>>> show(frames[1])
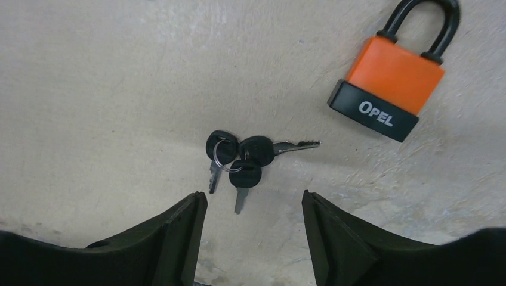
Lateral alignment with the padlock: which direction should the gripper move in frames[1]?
Right.

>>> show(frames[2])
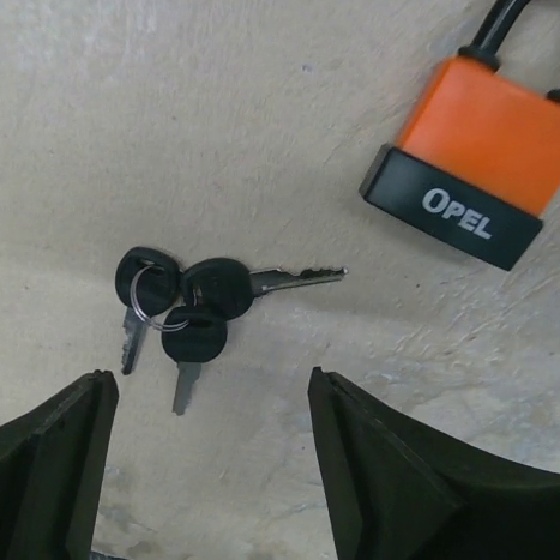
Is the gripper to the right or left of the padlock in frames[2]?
Left.

